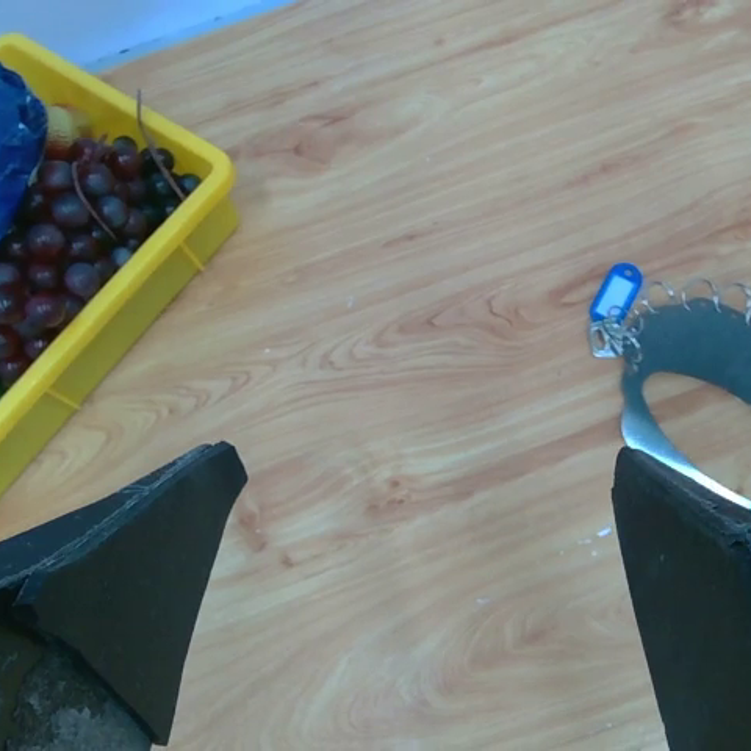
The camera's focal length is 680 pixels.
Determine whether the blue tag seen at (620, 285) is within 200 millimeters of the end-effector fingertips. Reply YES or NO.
NO
